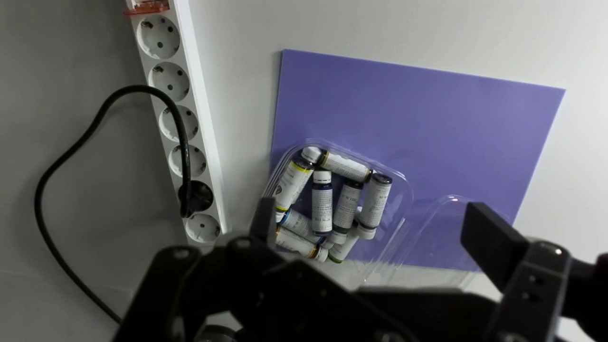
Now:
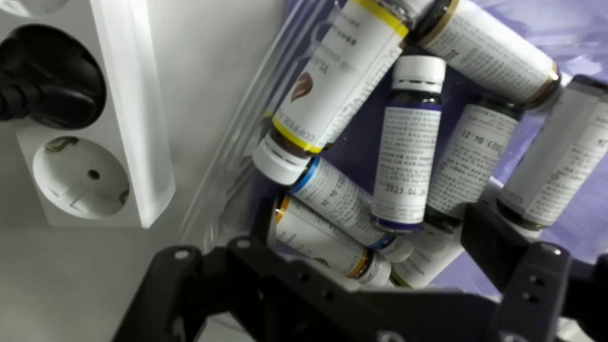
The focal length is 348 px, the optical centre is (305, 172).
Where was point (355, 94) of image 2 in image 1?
[296, 190]
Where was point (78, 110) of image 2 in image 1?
[205, 205]
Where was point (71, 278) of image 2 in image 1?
hidden
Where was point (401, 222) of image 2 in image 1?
[322, 231]
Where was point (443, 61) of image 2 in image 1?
[329, 172]
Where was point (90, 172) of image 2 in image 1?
[201, 224]
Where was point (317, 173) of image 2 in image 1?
[289, 216]
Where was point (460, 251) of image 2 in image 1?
[354, 241]
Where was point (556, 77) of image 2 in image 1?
[370, 172]
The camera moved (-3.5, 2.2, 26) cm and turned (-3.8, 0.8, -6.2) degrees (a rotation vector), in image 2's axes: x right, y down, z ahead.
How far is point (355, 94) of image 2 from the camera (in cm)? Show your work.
Same point in image 1: (296, 190)
Lens distortion: small
Without the rotation = (296, 190) rotated by (3.8, -0.8, 6.2) degrees = (291, 166)
Parallax in y = 166 - 94 = 72 px
Pixels from centre = 166 - 172 = -6 px
Depth = (focal length * move down - pixels from centre * move ahead) / parallax = (348 * 2.2 - (-6) * 26) / 72 = (765.6 - (-156)) / 72 = 921.6 / 72 = 12.8 cm
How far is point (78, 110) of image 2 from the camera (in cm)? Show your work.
Same point in image 1: (205, 205)
Lens distortion: small
Without the rotation = (205, 205) rotated by (3.8, -0.8, 6.2) degrees = (198, 171)
Parallax in x = 198 - 78 = 120 px
Pixels from centre = 198 - 305 = -107 px
Depth = (focal length * move right - pixels from centre * move ahead) / parallax = (348 * (-3.5) - (-107) * 26) / 120 = (-1218 - (-2782)) / 120 = 1564 / 120 = 13.0 cm
